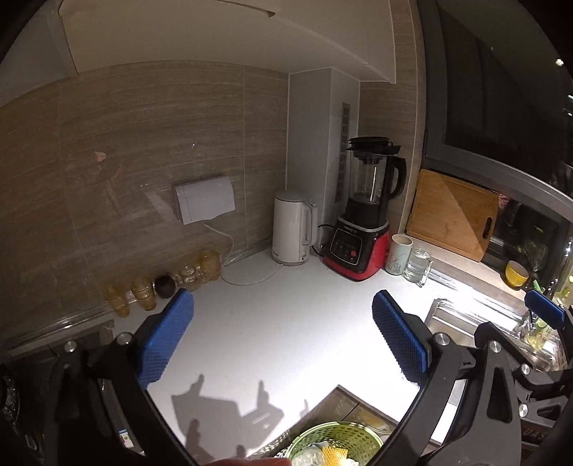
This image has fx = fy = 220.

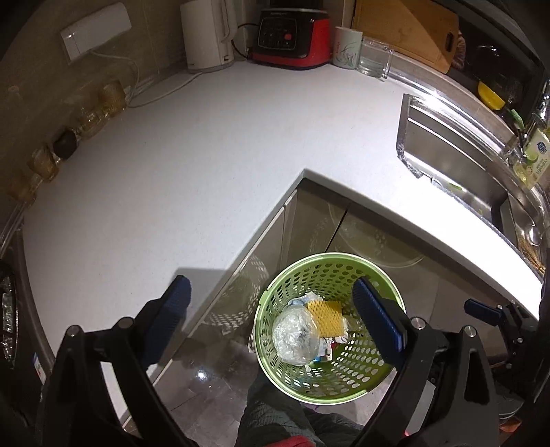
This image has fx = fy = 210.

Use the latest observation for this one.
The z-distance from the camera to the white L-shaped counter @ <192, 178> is 25 centimetres.
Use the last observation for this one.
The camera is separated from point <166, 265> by 19 centimetres.
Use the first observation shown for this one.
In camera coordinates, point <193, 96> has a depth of 52 centimetres.
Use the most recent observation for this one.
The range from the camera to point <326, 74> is 45 centimetres.
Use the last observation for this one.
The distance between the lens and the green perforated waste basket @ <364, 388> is 24 centimetres.
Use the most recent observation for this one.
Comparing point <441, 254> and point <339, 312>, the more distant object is point <339, 312>.
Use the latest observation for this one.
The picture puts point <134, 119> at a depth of 37 centimetres.
